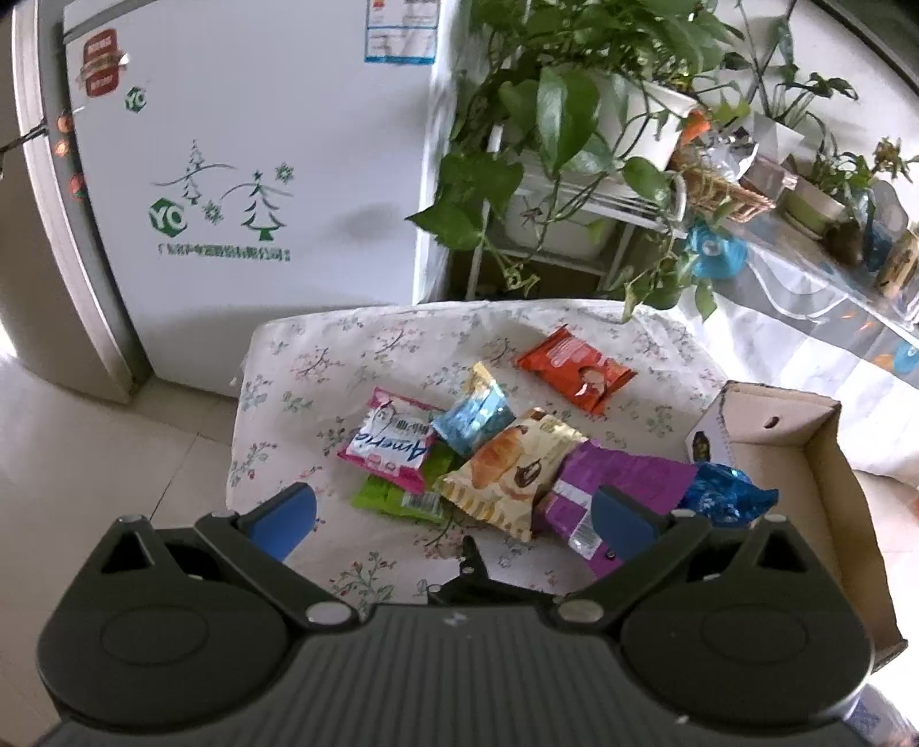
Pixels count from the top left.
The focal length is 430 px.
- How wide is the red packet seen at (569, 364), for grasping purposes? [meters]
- 0.089m
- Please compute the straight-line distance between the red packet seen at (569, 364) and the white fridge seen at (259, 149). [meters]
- 0.386m
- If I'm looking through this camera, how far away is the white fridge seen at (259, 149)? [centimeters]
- 35.7cm
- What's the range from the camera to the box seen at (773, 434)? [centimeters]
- 36.3cm
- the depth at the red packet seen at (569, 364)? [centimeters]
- 41.1cm
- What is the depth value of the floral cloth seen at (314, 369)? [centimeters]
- 40.8cm
